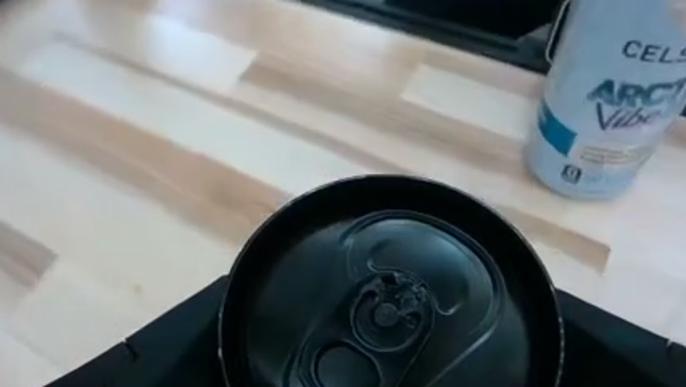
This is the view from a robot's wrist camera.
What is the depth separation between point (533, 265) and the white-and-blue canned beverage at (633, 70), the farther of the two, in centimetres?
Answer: 10.4
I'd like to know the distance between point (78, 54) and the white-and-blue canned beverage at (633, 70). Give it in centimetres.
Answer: 38.9
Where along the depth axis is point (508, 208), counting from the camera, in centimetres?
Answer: 29.6
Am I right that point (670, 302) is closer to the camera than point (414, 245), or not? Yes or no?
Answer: no
